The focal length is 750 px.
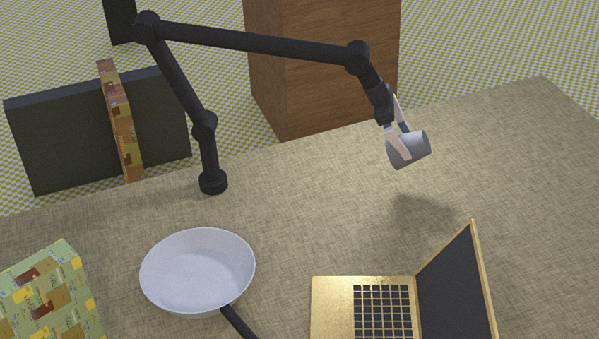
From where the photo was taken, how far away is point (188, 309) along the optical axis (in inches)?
59.88

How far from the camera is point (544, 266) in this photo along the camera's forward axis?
1576 millimetres

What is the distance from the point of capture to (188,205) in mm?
1769

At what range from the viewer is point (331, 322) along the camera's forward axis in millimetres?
1471

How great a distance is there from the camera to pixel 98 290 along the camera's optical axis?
1.576m

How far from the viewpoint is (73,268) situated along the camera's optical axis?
4.110 feet

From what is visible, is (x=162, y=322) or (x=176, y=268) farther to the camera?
(x=176, y=268)

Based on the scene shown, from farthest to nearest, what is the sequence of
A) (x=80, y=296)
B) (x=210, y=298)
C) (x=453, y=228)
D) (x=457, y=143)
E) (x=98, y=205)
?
(x=457, y=143) > (x=98, y=205) > (x=453, y=228) > (x=210, y=298) > (x=80, y=296)

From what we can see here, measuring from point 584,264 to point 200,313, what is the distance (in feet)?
2.629

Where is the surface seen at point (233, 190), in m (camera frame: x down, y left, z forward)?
(0.050, 0.158, 1.803)

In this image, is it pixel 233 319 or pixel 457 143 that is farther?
pixel 457 143

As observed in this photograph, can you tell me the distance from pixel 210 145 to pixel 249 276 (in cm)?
33.4

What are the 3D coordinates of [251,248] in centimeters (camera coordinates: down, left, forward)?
(16.8, 10.2, 158.8)

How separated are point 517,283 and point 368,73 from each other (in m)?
0.528

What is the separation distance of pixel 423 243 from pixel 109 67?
4.908 ft

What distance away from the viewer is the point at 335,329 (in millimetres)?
1458

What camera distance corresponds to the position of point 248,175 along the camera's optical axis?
6.047 feet
